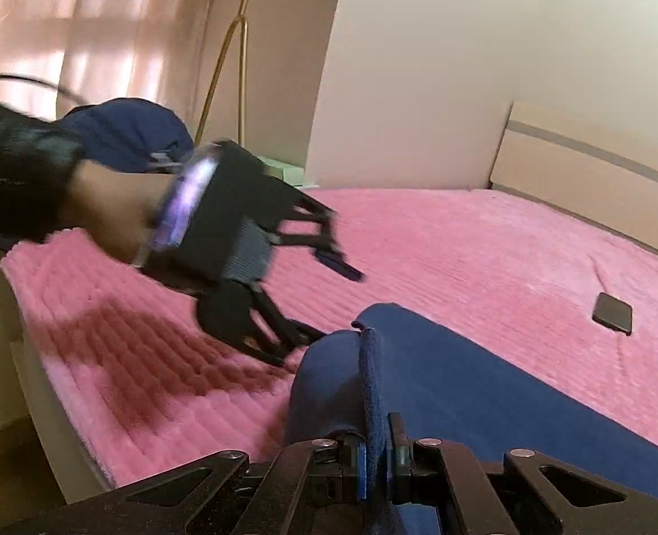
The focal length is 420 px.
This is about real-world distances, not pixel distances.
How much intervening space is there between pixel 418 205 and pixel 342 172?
0.228m

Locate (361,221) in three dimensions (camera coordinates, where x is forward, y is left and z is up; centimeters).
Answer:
(79.8, -6.1, 8.9)

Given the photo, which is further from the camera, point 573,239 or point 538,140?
point 538,140

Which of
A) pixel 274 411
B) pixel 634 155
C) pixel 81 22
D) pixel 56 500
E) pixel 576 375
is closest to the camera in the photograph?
pixel 274 411

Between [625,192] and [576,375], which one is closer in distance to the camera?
[576,375]

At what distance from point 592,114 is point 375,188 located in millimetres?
1045

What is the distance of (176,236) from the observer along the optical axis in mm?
236

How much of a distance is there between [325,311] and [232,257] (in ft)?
0.630

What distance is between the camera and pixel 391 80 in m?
1.065

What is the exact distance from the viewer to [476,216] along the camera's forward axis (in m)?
1.042

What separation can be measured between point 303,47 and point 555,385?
0.956 metres

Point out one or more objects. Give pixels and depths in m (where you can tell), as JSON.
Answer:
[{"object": "navy blue cloth garment", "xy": [489, 400]}, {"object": "pink ribbed fleece bed cover", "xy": [489, 247], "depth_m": 0.794}]

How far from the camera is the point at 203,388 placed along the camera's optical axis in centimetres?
29.2

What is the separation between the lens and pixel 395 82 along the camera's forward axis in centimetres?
107.9

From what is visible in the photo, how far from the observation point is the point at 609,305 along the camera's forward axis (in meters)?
0.615

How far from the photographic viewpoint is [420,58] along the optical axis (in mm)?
1091

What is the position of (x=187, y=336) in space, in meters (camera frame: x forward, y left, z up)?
(0.355, 0.128, -0.059)

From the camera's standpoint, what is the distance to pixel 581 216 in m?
1.465
